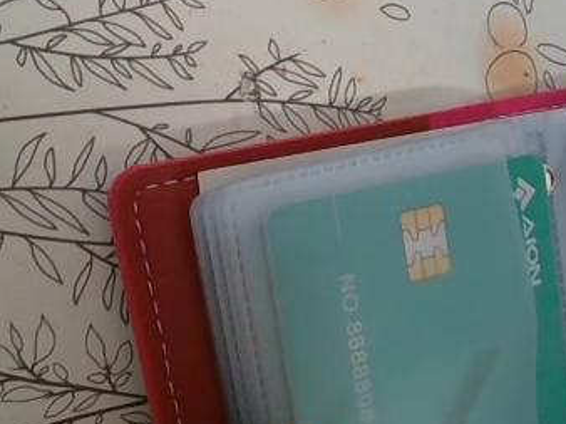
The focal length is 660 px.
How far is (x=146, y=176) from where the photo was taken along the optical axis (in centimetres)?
9.4

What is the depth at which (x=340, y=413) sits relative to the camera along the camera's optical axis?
0.099m

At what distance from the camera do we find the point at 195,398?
0.095m

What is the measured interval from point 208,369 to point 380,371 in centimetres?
2.6

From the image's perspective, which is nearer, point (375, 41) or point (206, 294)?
point (206, 294)

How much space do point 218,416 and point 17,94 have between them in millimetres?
55

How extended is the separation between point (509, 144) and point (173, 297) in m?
0.065

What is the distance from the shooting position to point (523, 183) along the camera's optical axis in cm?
11.5

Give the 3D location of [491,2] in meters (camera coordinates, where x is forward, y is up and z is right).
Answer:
(0.127, 0.039, 0.038)

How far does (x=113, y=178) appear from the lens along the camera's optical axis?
0.311 ft

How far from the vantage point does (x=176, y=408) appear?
9.4 centimetres

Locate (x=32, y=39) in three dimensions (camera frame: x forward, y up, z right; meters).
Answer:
(0.089, 0.024, -0.035)

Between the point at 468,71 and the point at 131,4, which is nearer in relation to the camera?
the point at 131,4

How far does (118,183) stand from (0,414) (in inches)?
1.44

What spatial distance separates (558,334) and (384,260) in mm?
39

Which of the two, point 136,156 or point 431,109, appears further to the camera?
point 431,109

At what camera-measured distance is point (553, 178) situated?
128 millimetres

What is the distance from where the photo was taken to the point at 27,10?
89 mm

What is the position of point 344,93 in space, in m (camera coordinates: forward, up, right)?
(0.113, 0.020, 0.010)

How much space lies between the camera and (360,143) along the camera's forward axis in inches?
4.41
